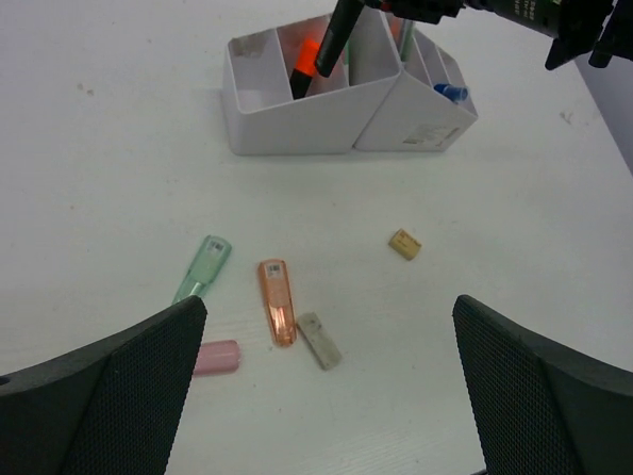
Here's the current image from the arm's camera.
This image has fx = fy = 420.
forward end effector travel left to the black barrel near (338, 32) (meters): 0.299
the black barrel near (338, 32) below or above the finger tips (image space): above
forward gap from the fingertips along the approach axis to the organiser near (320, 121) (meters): 0.309
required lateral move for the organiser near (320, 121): left
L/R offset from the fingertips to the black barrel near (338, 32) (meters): right by 0.003
